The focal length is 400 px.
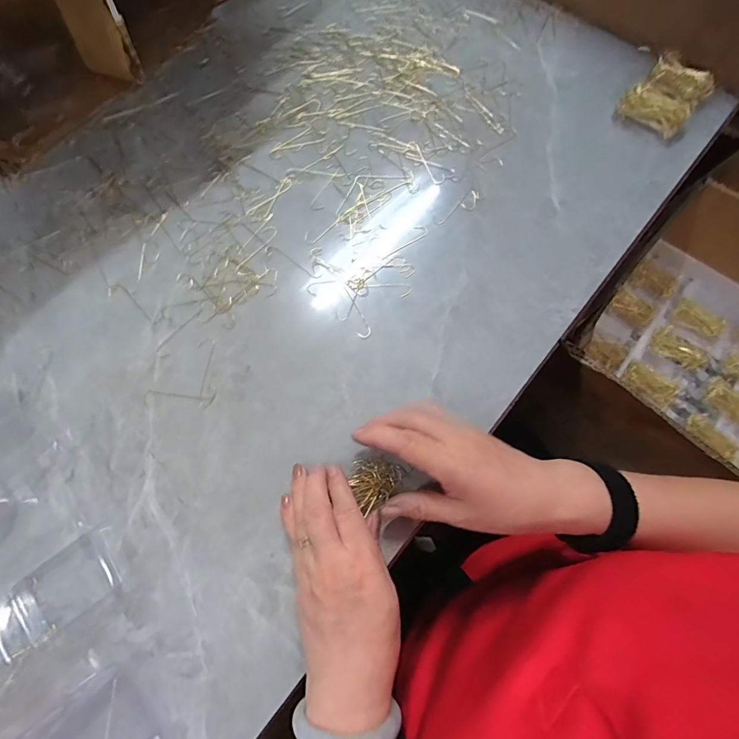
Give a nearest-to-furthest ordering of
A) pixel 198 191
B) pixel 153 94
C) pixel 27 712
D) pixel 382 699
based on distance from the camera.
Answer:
pixel 382 699, pixel 27 712, pixel 198 191, pixel 153 94

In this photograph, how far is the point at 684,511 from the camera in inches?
11.35

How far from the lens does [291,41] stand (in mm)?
524

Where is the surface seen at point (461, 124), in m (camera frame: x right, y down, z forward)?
(0.108, -0.286, 0.470)

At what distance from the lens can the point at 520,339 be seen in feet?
1.241

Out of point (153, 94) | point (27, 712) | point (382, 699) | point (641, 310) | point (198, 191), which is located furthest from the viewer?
point (641, 310)

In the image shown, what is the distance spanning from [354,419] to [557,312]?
0.222 metres

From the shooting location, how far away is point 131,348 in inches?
14.63

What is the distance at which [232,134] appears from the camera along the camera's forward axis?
0.460 meters

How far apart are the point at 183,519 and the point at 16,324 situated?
9.92 inches

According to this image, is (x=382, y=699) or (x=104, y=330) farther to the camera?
(x=104, y=330)

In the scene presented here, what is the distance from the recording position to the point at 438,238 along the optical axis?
0.417 m

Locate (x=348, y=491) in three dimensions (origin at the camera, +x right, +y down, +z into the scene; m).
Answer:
(-0.016, 0.092, 0.304)

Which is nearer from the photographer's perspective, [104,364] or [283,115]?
[104,364]

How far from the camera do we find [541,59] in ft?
1.705

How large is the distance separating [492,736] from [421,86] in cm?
61.2

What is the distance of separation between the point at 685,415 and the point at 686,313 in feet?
0.562

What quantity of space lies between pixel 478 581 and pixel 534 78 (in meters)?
0.587

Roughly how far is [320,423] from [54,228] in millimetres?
351

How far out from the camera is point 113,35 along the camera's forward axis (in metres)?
0.442

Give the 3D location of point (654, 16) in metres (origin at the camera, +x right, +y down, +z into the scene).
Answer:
(0.366, -0.453, 0.516)

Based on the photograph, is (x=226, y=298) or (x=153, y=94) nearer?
(x=226, y=298)

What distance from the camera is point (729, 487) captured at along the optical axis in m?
0.301
